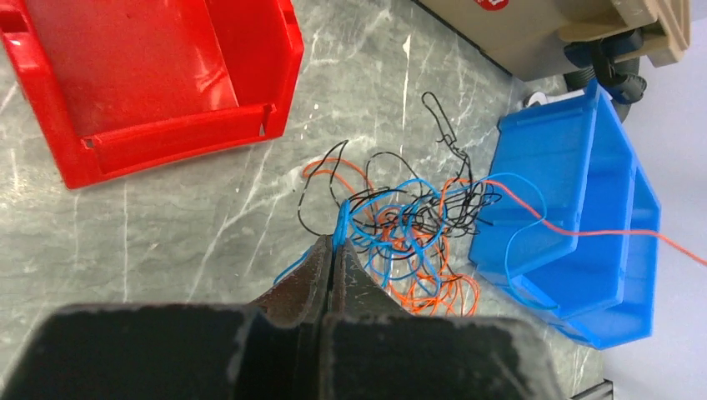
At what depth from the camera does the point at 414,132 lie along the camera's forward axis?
365 millimetres

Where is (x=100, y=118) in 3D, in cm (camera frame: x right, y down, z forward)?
(-14.0, -4.6, 19.7)

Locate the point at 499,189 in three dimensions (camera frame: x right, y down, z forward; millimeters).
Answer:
(168, -15, 410)

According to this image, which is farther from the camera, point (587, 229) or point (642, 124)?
point (642, 124)

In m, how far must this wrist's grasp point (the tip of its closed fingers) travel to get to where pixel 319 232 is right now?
0.141

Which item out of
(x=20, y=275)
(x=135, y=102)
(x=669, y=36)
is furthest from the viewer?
(x=669, y=36)

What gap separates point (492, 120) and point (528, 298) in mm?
223

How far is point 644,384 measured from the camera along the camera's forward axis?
26.33 inches

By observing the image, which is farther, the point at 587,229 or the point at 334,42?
the point at 587,229

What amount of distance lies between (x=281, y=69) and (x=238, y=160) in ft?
0.256

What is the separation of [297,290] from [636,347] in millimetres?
854

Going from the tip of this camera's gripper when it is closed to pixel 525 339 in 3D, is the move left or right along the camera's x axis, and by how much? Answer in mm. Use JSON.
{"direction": "right", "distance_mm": 22}

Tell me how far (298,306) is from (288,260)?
0.643ft

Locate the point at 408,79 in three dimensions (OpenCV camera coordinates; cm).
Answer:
(5.7, -12.4, 36.2)

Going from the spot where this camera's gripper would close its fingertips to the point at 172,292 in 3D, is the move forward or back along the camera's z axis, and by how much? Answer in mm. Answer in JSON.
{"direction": "forward", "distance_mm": 70}

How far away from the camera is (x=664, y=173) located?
0.687m

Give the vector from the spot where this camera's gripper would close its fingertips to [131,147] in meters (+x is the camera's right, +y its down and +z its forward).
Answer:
(-0.101, -0.044, 0.023)

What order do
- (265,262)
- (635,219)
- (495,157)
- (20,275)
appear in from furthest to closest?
(635,219) → (495,157) → (265,262) → (20,275)

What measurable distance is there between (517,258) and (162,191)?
322 mm

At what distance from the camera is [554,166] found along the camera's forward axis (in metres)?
0.383

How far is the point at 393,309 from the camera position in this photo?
7.7cm

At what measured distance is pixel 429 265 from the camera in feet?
1.183

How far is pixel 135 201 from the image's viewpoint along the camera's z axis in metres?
0.209

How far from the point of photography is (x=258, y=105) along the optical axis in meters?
0.211

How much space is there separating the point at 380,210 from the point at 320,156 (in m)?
0.077

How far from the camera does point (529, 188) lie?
0.393 meters

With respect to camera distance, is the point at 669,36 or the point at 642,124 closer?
the point at 669,36
